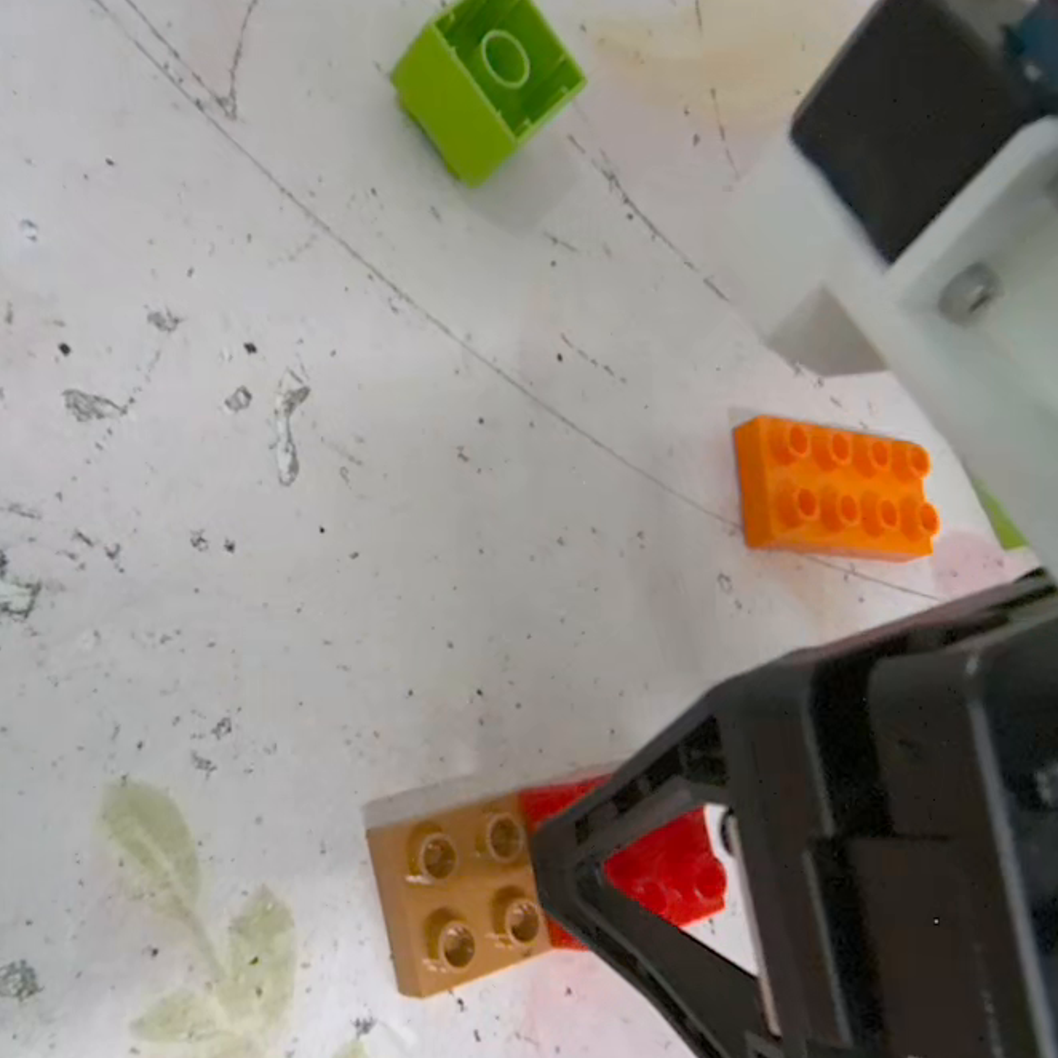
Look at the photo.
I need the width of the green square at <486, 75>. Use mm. 39 millimeters
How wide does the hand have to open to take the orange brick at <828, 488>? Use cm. It's about 3.3 centimeters across.
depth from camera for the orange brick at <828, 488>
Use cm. Estimated at 29.2 centimeters.
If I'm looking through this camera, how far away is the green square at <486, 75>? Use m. 0.244 meters.
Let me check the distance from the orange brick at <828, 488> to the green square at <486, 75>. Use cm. I get 13.6 centimeters.
